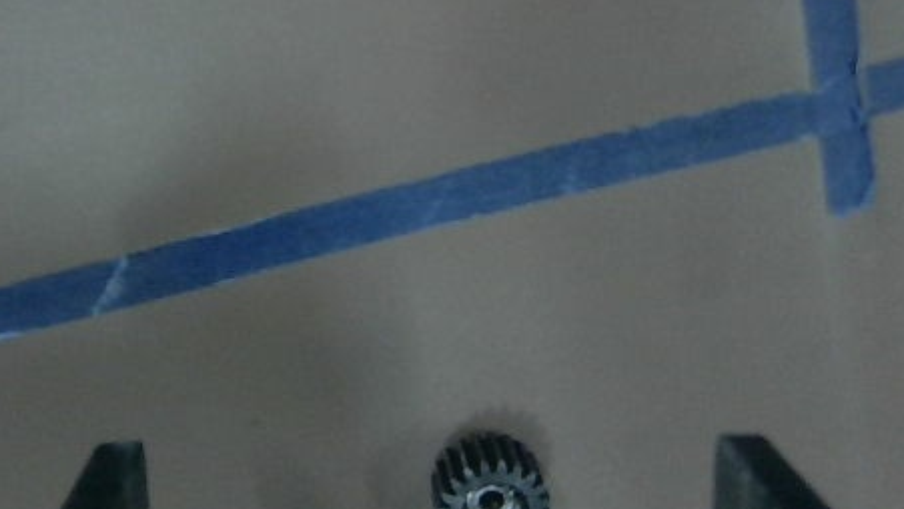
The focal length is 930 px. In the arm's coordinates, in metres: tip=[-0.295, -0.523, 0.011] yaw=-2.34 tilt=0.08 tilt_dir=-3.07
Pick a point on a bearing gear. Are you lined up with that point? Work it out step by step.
Bearing gear: at (492, 497)
Going straight down, the gripper lands at: (409, 401)
Error right in the picture ~ 0.016 m
Error up in the picture ~ -0.019 m
Picture right, in the arm's axes = (cos(yaw), sin(yaw)) = (cos(-2.34), sin(-2.34)) = (-0.696, -0.718)
Picture up, in the arm's axes = (-sin(yaw), cos(yaw)) = (0.718, -0.696)
Move = error right * picture right + error up * picture up = 0.016 * (-0.696, -0.718) + (-0.019) * (0.718, -0.696) = (-0.025, 0.002) m
Goal = tip + move = (-0.295, -0.523) + (-0.025, 0.002) = (-0.320, -0.521) m
Distance to move = sqrt((-0.025)**2 + 0.002**2) = 0.025 m
Lined up (within 0.02 m)? 0.025 >= 0.02, so no
